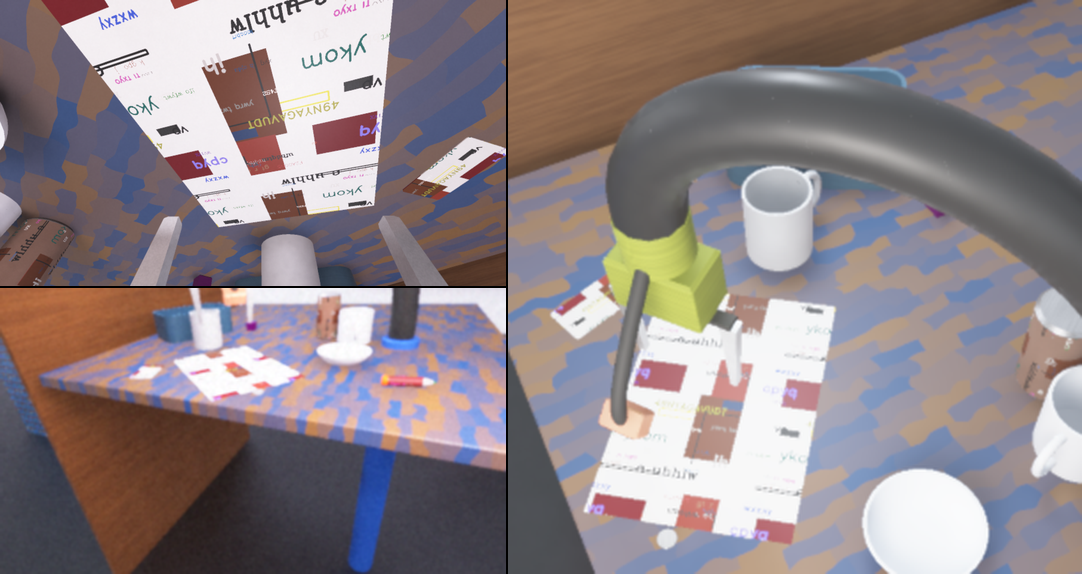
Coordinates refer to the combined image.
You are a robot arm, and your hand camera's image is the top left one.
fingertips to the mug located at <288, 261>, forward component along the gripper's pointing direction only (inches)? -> About 3.0 inches
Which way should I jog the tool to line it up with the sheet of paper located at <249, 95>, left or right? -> Left
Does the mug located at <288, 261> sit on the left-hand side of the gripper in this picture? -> No
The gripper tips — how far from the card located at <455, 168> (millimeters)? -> About 234 millimeters
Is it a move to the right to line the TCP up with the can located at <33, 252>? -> No
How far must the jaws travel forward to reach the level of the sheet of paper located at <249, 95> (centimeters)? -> About 10.5 centimeters
